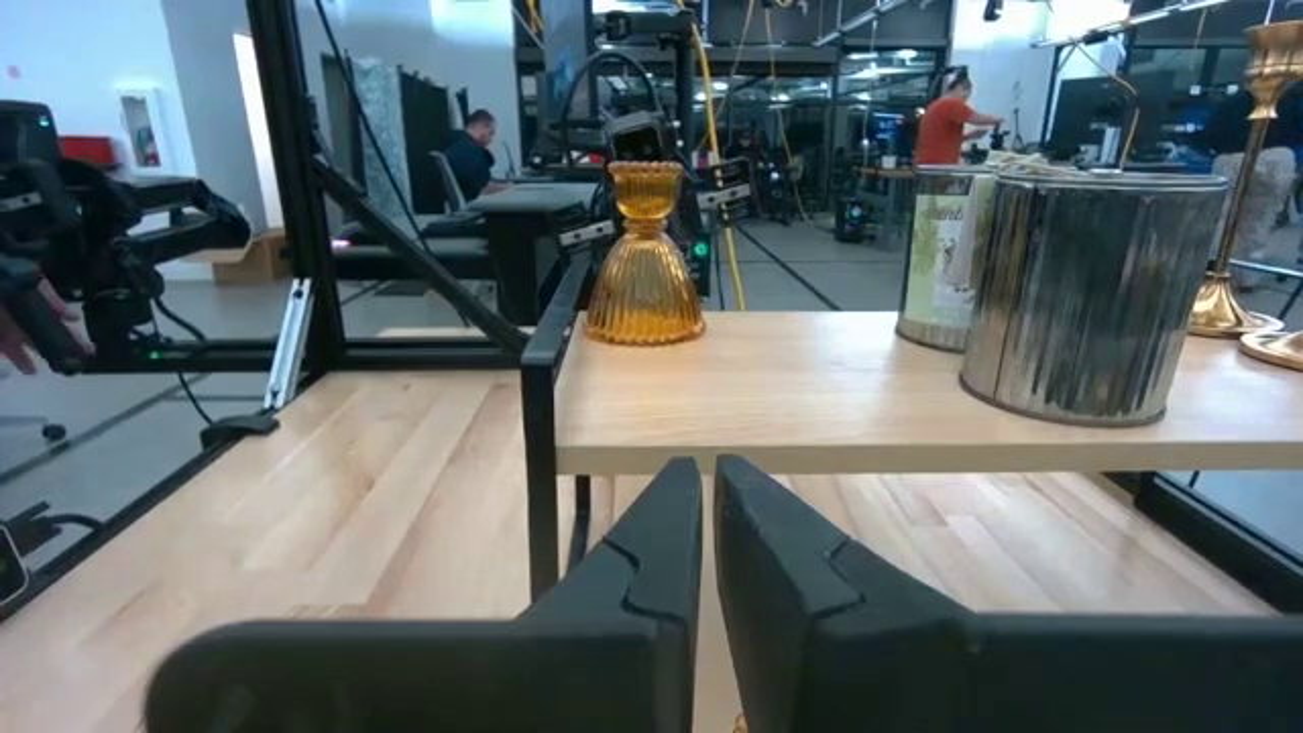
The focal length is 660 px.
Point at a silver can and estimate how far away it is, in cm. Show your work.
Position in the image: (1102, 235)
Edges: (1066, 421), (1115, 173)
Size in pixels = √((1115 - 1066)² + (421 - 173)²) = 253 px
Physical size ≈ 9.3 cm
Depth = focal length · physical size / size in pixels = 660 · 9.3 / 253 = 24.3 cm
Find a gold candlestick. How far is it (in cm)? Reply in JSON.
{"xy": [1218, 318], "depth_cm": 37.4}
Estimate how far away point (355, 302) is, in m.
0.922
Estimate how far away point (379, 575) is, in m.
0.403
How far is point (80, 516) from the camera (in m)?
0.462
